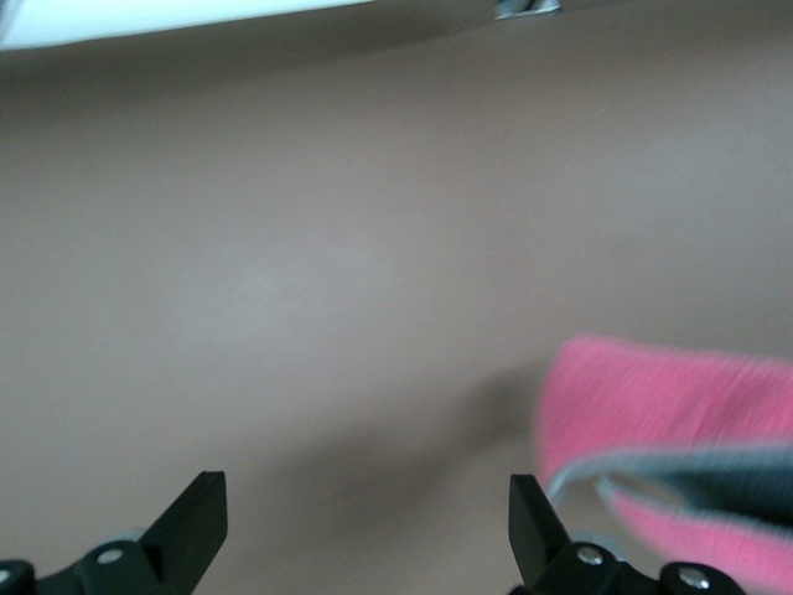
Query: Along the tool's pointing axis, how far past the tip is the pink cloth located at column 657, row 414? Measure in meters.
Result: The pink cloth located at column 657, row 414: 0.068 m.
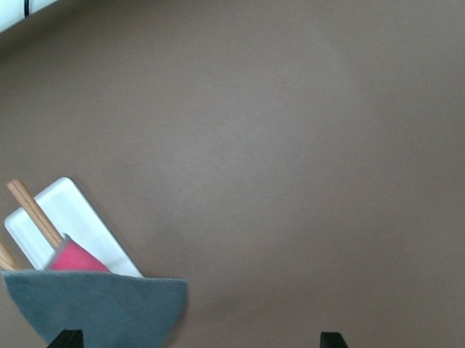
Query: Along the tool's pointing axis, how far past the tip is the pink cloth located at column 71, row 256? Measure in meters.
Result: The pink cloth located at column 71, row 256: 0.309 m.
